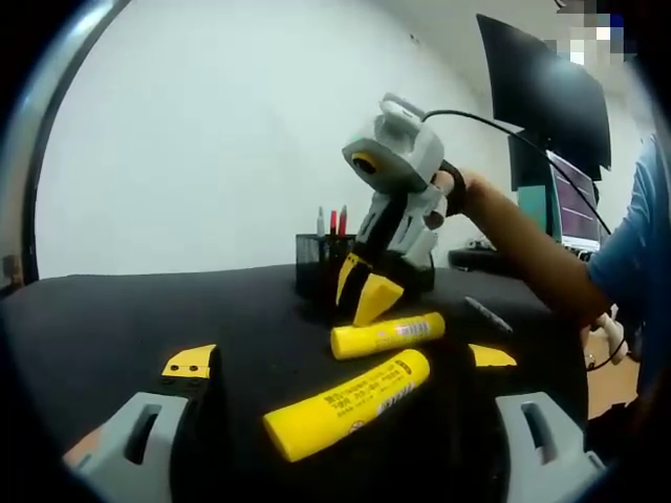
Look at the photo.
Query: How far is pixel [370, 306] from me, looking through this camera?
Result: around 17.5 centimetres
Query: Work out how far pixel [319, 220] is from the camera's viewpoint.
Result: around 31.6 centimetres
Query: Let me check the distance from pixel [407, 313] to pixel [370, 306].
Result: around 12.9 centimetres
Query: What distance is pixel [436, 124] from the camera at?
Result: around 105.2 centimetres
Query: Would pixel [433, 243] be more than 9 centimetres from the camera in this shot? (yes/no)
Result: yes
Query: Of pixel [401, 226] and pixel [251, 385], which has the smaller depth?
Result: pixel [251, 385]
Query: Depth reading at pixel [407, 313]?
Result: around 27.9 centimetres
